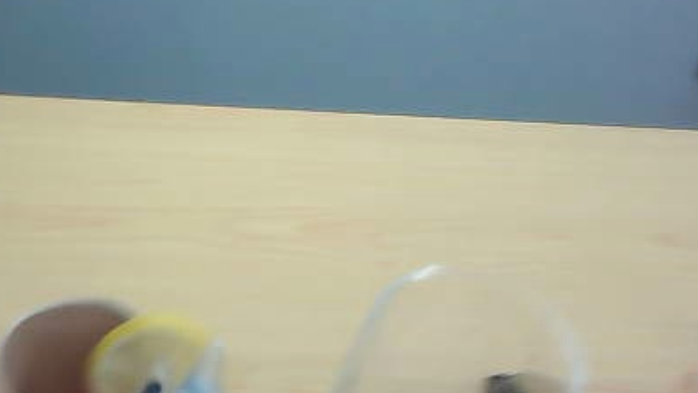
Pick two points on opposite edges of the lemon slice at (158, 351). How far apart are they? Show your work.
Physical size ≈ 5.7 cm
Edge pixels: (88, 380), (208, 331)
Apparent size = √((208 − 88)² + (380 − 331)²) = 130 px
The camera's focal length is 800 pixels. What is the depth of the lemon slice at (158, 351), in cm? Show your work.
Depth = focal length × physical size ÷ apparent size = 800 × 5.7 ÷ 130 = 35.1 cm
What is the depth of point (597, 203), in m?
0.71
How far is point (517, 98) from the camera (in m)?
1.71
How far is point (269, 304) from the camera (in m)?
0.54
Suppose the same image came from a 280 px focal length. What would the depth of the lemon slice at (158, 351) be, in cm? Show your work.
Depth = focal length × physical size ÷ apparent size = 280 × 5.7 ÷ 130 = 12.3 cm
